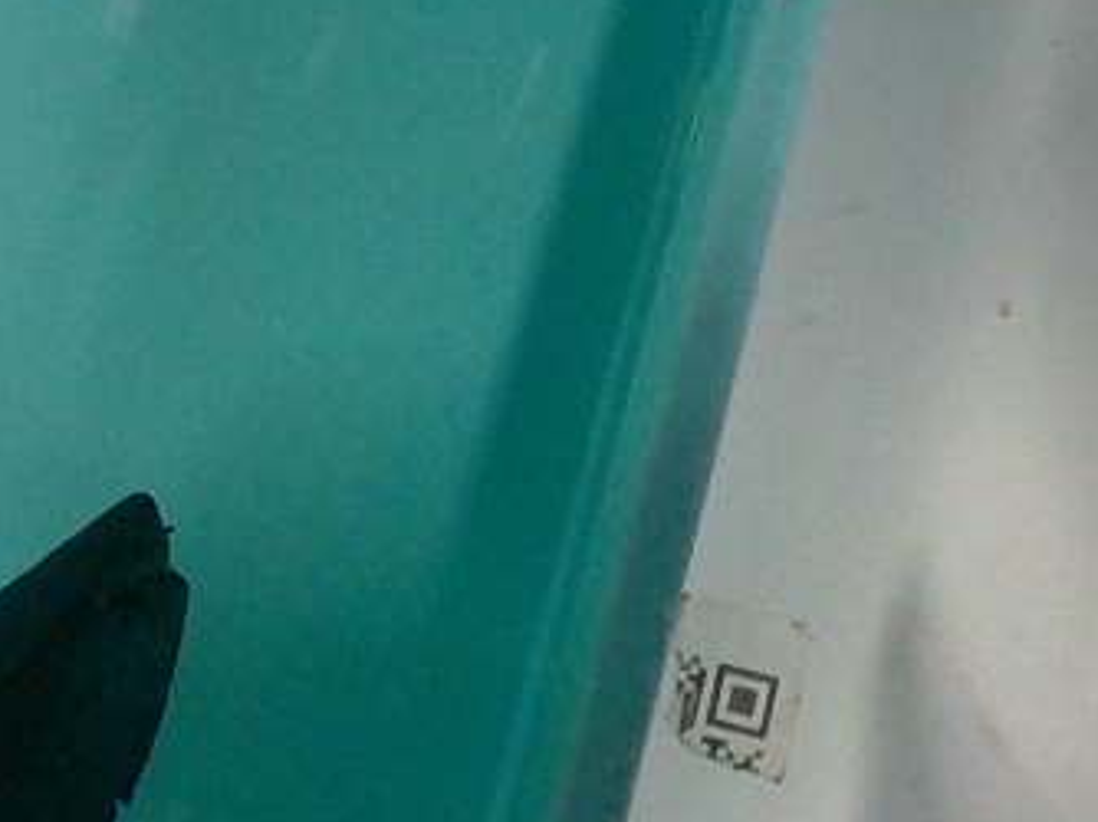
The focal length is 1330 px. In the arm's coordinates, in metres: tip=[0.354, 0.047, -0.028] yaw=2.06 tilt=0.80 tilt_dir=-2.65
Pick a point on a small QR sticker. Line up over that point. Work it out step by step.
Small QR sticker: at (734, 692)
Spot straight below the gripper: (679, 574)
Error right in the image ≈ 0.007 m
Error up in the image ≈ -0.014 m
Image right, in the arm's axes = (cos(yaw), sin(yaw)) = (cos(2.06), sin(2.06)) = (-0.470, 0.883)
Image up, in the arm's axes = (-sin(yaw), cos(yaw)) = (-0.883, -0.470)
Move = error right × image right + error up × image up = 0.007 × (-0.470, 0.883) + (-0.014) × (-0.883, -0.470) = (0.009, 0.013) m
Target = tip + move = (0.354, 0.047) + (0.009, 0.013) = (0.363, 0.060) m
Distance to move = √(0.009² + 0.013²) = 0.016 m
Lined up before the move (within 0.02 m)? 0.016 < 0.02, so yes
